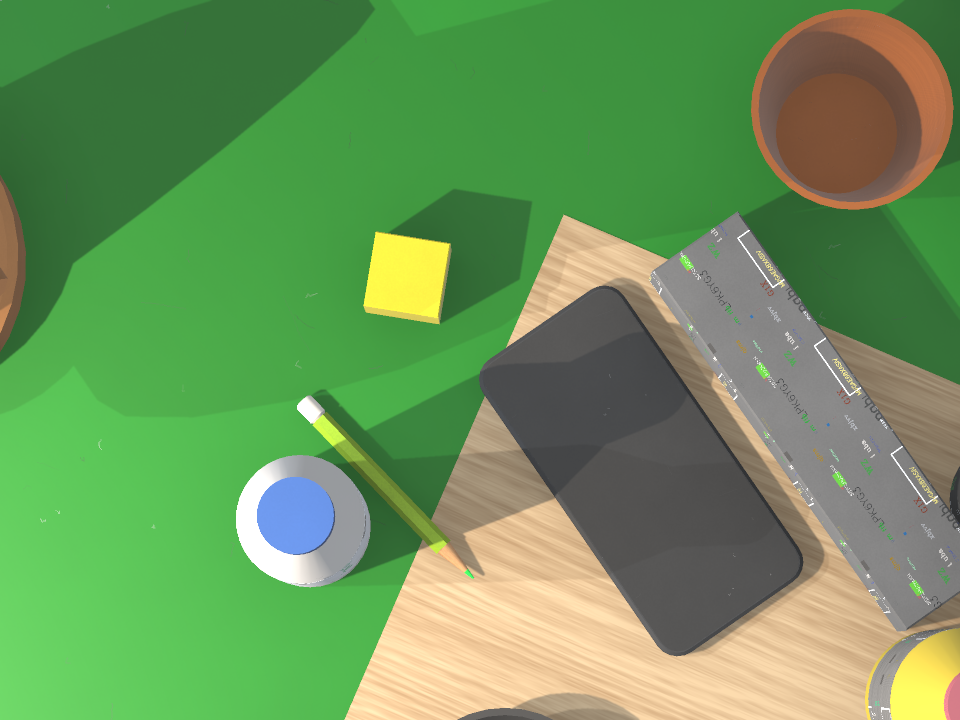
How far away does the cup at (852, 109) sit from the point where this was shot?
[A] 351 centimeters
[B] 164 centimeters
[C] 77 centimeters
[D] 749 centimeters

B

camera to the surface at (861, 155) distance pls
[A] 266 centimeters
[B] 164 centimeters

B

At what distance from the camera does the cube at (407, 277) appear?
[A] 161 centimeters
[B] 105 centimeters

A

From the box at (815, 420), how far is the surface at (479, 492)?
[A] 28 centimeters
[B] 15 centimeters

B

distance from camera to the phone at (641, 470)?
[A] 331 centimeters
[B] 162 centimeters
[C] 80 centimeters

B

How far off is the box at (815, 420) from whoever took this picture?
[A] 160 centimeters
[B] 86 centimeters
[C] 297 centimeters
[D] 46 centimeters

A

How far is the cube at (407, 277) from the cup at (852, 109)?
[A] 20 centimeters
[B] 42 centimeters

A

